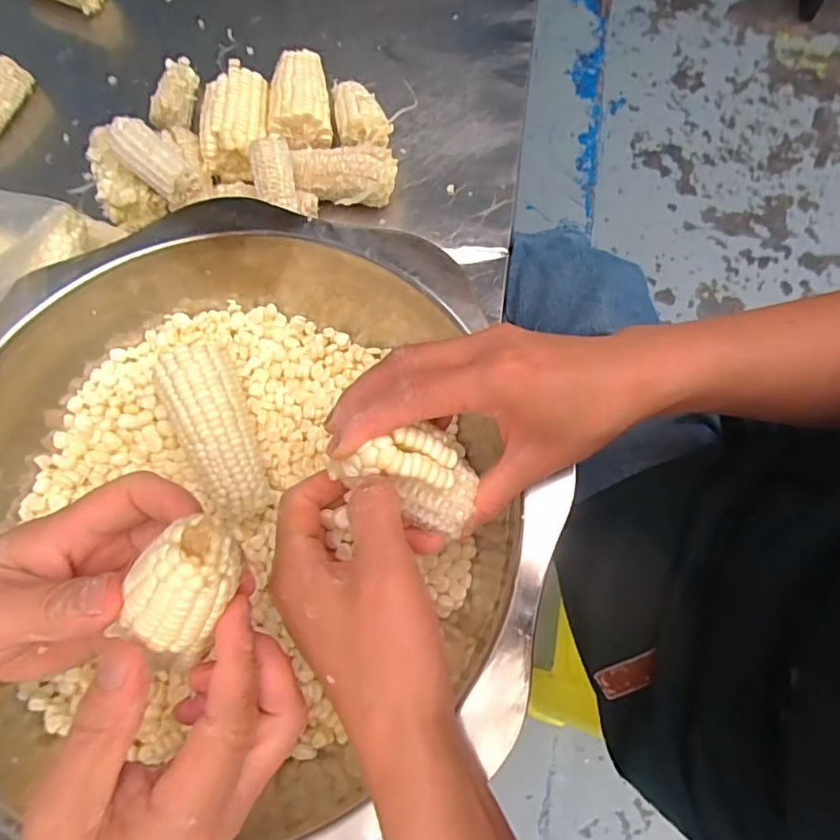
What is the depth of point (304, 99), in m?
0.465
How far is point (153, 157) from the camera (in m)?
0.428
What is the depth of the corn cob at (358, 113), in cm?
48.8
